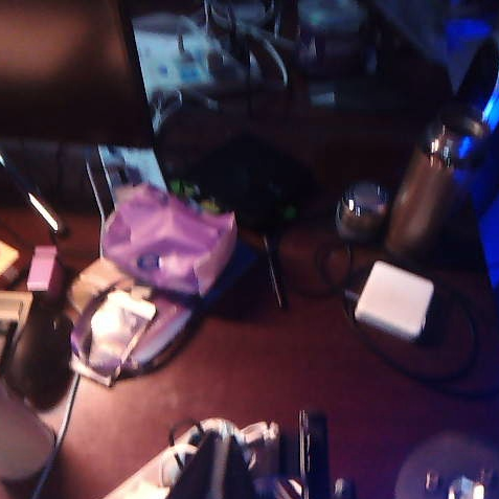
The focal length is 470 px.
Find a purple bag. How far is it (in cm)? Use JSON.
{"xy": [171, 245], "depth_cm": 54.5}
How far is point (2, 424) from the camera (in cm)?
39.5
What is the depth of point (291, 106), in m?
0.828
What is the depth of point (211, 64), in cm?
81.1
